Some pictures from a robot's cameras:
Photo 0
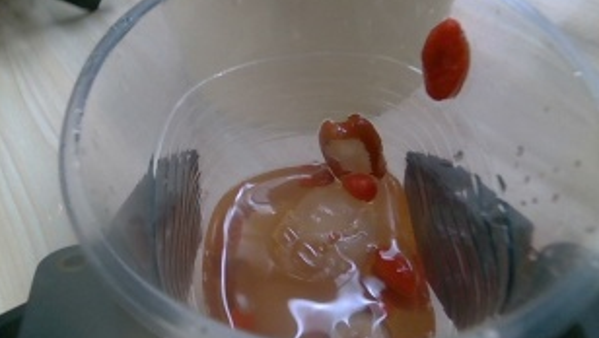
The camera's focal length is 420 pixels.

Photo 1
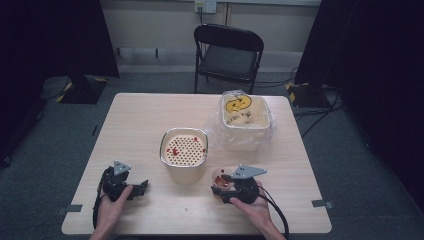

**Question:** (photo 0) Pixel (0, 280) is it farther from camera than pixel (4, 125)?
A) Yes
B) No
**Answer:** B)

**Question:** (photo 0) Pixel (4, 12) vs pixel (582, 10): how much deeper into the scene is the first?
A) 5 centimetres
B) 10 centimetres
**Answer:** A)

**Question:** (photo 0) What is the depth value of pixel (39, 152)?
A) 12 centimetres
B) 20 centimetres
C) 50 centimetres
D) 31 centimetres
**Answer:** B)

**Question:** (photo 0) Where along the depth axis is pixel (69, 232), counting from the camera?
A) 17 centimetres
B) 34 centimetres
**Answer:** A)

